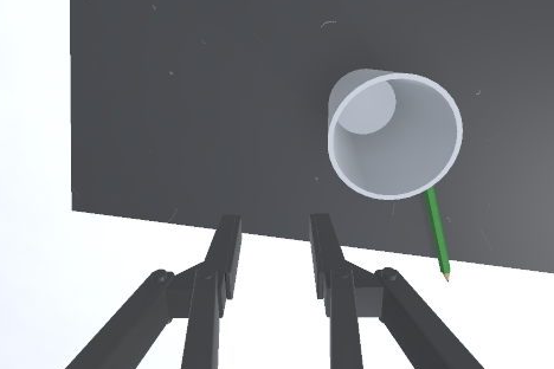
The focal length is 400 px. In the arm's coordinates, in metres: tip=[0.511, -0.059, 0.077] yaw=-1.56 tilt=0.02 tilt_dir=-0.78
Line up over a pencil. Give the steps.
Pencil: pixel (437, 232)
Where the gripper would land: (274, 123)
Error right in the image ≈ 0.131 m
Error up in the image ≈ -0.094 m
Image right, in the arm's axes = (cos(yaw), sin(yaw)) = (cos(-1.56), sin(-1.56)) = (0.011, -1.000)
Image up, in the arm's axes = (-sin(yaw), cos(yaw)) = (1.000, 0.011)
Move = error right · image right + error up · image up = 0.131 · (0.011, -1.000) + (-0.094) · (1.000, 0.011) = (-0.093, -0.132) m
Goal = tip + move = (0.511, -0.059) + (-0.093, -0.132) = (0.418, -0.191) m
Distance to move = √((-0.093)² + (-0.132)²) = 0.161 m
Lined up before the move (within 0.02 m)? 0.161 ≥ 0.02, so no
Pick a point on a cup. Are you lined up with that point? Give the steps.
Cup: pixel (392, 133)
Where the gripper would land: (274, 123)
Error right in the image ≈ 0.085 m
Error up in the image ≈ -0.003 m
Image right, in the arm's axes = (cos(yaw), sin(yaw)) = (cos(-1.56), sin(-1.56)) = (0.011, -1.000)
Image up, in the arm's axes = (-sin(yaw), cos(yaw)) = (1.000, 0.011)
Move = error right · image right + error up · image up = 0.085 · (0.011, -1.000) + (-0.003) · (1.000, 0.011) = (-0.002, -0.085) m
Goal = tip + move = (0.511, -0.059) + (-0.002, -0.085) = (0.509, -0.144) m
Distance to move = √((-0.002)² + (-0.085)²) = 0.085 m
Lined up (within 0.02 m)? 0.085 ≥ 0.02, so no
